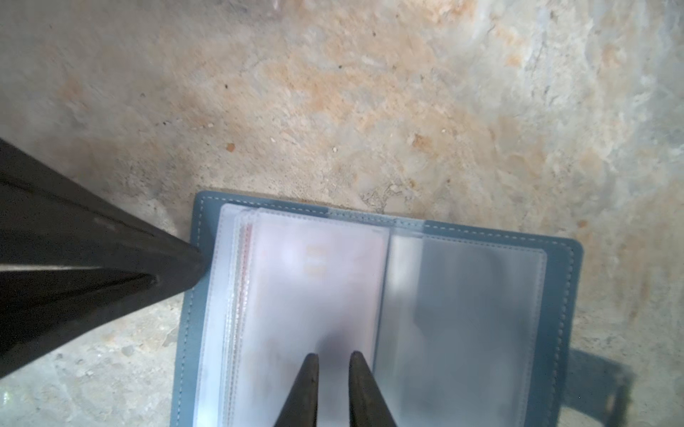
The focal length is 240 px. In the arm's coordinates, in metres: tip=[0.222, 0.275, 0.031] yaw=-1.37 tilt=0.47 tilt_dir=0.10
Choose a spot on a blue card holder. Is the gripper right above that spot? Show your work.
Blue card holder: at (558, 303)
Spot straight below the gripper: (326, 358)
Gap right in the picture: about 0.112 m
Gap up in the picture: about 0.019 m
Picture right, in the arm's axes = (cos(yaw), sin(yaw)) = (cos(-1.37), sin(-1.37)) = (0.199, -0.980)
Picture up, in the arm's axes = (-sin(yaw), cos(yaw)) = (0.980, 0.199)
Move = gap right * picture right + gap up * picture up = 0.112 * (0.199, -0.980) + 0.019 * (0.980, 0.199) = (0.041, -0.106) m
Target = tip + move = (0.222, 0.275) + (0.041, -0.106) = (0.263, 0.169) m
Length of the move = sqrt(0.041^2 + (-0.106)^2) = 0.114 m
Lined up (within 0.02 m)? 0.114 >= 0.02, so no
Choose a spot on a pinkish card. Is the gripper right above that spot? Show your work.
Pinkish card: at (314, 281)
Spot straight below the gripper: (326, 358)
Gap right in the picture: about -0.005 m
Gap up in the picture: about 0.031 m
Picture right, in the arm's axes = (cos(yaw), sin(yaw)) = (cos(-1.37), sin(-1.37)) = (0.199, -0.980)
Picture up, in the arm's axes = (-sin(yaw), cos(yaw)) = (0.980, 0.199)
Move = gap right * picture right + gap up * picture up = -0.005 * (0.199, -0.980) + 0.031 * (0.980, 0.199) = (0.029, 0.011) m
Target = tip + move = (0.222, 0.275) + (0.029, 0.011) = (0.251, 0.286) m
Length of the move = sqrt(0.029^2 + 0.011^2) = 0.031 m
Lined up (within 0.02 m)? 0.031 >= 0.02, so no
